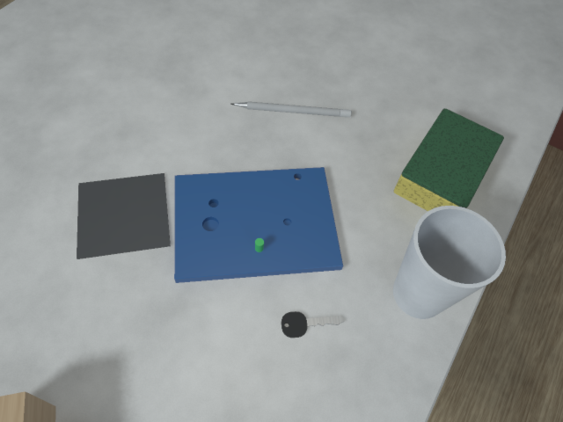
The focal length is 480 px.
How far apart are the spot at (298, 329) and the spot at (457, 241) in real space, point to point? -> 15.3 centimeters
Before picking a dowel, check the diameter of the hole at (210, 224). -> 1.6 centimeters
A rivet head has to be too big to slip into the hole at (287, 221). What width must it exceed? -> 0.8 centimeters
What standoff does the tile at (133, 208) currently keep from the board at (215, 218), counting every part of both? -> 0.5 centimeters
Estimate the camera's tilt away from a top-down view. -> 31°
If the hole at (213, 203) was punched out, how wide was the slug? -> 1.0 centimeters
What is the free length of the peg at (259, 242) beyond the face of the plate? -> 1.3 centimeters
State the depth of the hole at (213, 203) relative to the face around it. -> 0.7 centimeters
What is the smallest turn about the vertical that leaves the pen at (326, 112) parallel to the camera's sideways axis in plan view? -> 3°
